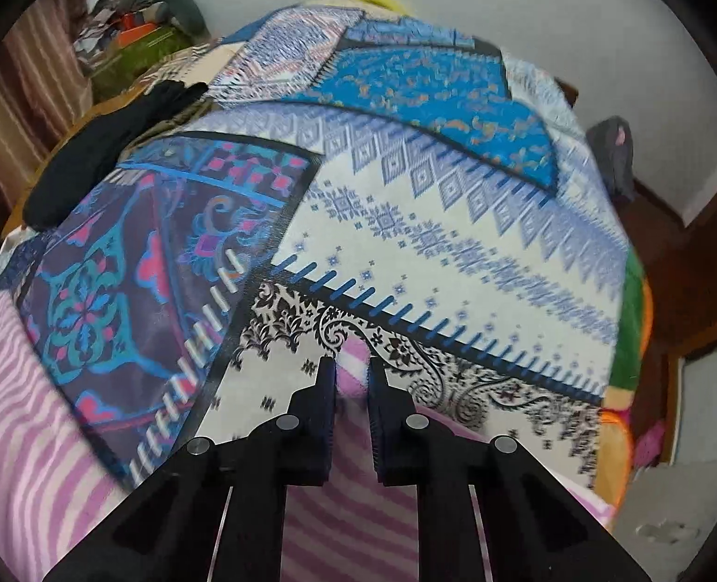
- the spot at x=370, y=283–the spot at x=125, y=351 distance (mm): 138
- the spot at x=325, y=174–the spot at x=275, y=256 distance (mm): 58
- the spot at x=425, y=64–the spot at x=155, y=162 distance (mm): 303
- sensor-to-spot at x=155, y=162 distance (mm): 161
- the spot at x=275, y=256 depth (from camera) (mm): 144
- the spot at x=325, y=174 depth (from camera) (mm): 160
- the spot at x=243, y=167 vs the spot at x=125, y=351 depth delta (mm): 43
